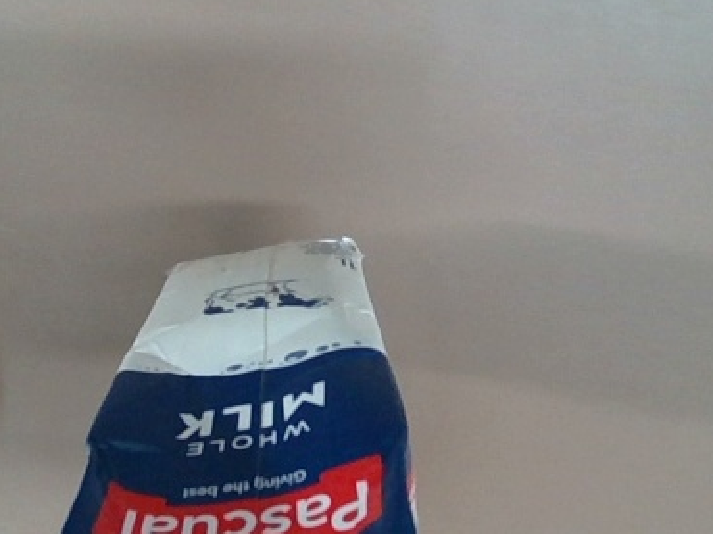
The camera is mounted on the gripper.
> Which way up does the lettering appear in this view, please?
Upside down
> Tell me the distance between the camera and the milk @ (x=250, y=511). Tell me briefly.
Looks like 13.0cm.
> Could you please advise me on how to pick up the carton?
Grip it gently by its sides, taking care not to squeeze hard in case there is liquid inside.
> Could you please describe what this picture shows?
A blue and white Pascual whole milk carton with a red brand label appears upside down against a plain greyish-beige surface.
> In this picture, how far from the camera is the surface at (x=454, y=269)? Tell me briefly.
41.1cm.
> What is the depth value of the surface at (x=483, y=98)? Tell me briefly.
The camera is 38.1cm from the surface at (x=483, y=98).
